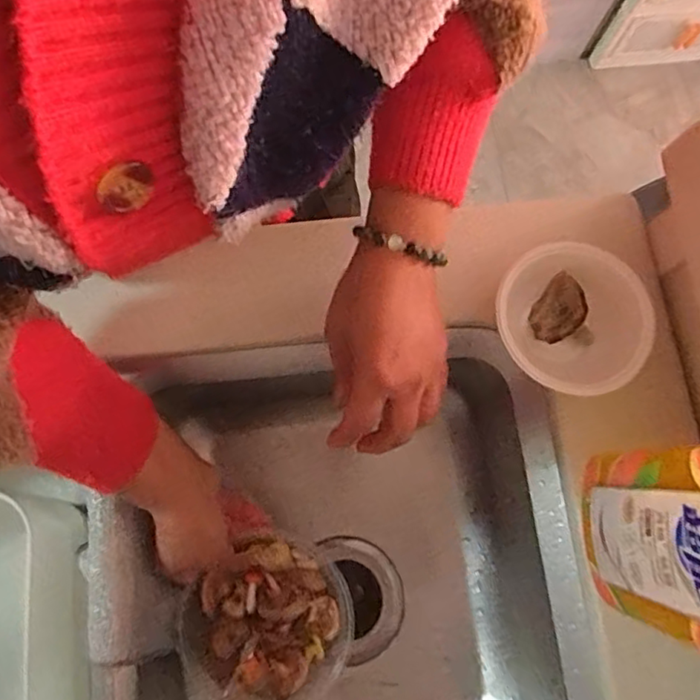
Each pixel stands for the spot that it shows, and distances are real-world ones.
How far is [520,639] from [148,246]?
1.608 ft

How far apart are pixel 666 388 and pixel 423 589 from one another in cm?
29.7

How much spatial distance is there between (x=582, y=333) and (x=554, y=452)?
94mm

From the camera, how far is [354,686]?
0.585m

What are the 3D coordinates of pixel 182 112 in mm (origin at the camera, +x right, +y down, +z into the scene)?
(-65, -94, 227)

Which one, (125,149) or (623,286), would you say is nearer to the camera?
(125,149)

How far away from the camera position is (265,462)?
61.4 centimetres

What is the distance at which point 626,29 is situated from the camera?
1.352 meters

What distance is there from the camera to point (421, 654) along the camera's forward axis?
58.8cm

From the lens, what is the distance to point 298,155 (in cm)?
26.8

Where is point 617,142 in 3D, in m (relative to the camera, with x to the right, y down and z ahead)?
(0.661, -0.516, 1.439)

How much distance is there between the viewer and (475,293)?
48.8 cm

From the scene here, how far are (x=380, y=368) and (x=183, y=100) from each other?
0.181 metres

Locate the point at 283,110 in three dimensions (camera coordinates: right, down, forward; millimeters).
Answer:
(-28, -101, 243)

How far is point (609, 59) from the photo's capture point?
1.455 m

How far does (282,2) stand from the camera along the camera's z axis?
0.650ft

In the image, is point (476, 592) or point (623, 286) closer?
point (623, 286)

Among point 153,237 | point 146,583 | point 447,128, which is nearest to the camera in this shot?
point 153,237

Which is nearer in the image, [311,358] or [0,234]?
[0,234]

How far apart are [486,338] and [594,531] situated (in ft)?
0.515

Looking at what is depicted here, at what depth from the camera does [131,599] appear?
0.456 m

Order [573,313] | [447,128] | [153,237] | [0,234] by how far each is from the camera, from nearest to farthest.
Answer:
1. [0,234]
2. [153,237]
3. [447,128]
4. [573,313]

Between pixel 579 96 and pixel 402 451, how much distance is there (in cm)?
123.2
